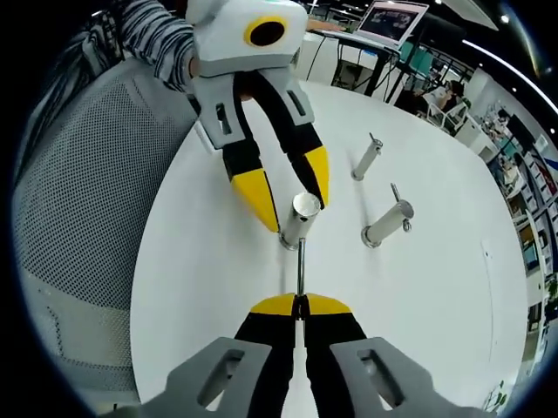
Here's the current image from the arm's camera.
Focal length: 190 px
What is the depth value of the spot at (234, 165), in inches?
4.4 inches
Say how far the spot at (427, 96) is from the spot at (234, 165). (Unit: inches)
100.5 inches
Distance of the spot at (355, 231) relative to the spot at (412, 303), in inches?
4.5 inches
